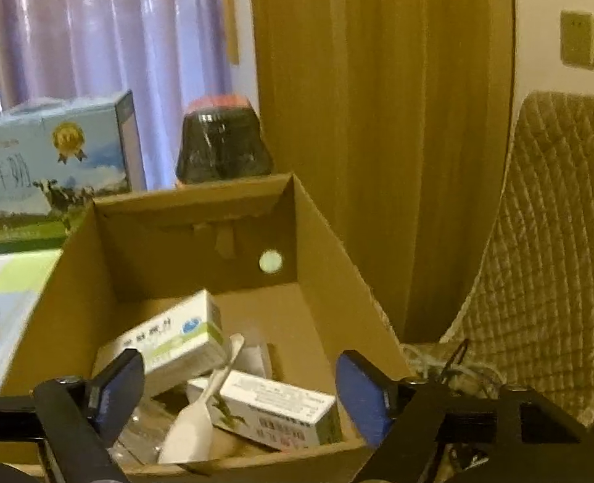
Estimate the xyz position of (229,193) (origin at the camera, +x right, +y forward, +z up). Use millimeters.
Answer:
(-65, 447, 47)

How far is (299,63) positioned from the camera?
0.706m

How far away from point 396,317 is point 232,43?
71.8 centimetres

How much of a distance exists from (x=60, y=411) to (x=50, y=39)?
156.9cm

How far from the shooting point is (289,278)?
50.7 centimetres

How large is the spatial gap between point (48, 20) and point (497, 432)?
5.319ft

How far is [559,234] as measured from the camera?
632 millimetres

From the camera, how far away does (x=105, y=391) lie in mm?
96

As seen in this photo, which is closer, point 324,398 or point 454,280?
point 324,398

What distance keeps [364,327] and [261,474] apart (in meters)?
0.127

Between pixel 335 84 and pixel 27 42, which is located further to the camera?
pixel 27 42

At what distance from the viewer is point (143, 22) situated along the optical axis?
1300mm

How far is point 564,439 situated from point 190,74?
4.847ft

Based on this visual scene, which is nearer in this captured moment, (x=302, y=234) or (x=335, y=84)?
(x=302, y=234)

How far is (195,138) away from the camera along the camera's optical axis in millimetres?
537

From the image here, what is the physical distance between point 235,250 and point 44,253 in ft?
1.026

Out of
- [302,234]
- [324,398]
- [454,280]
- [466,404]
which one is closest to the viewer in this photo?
[466,404]

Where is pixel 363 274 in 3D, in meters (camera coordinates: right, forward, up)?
(0.133, 0.915, -0.066)

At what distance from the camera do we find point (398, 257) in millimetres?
909

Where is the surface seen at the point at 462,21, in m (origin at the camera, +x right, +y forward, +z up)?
(0.303, 0.720, 0.385)

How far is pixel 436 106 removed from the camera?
78.3 cm

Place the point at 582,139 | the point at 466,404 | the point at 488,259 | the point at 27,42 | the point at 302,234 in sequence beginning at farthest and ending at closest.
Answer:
the point at 27,42 → the point at 488,259 → the point at 582,139 → the point at 302,234 → the point at 466,404

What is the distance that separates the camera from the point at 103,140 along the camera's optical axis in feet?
1.777
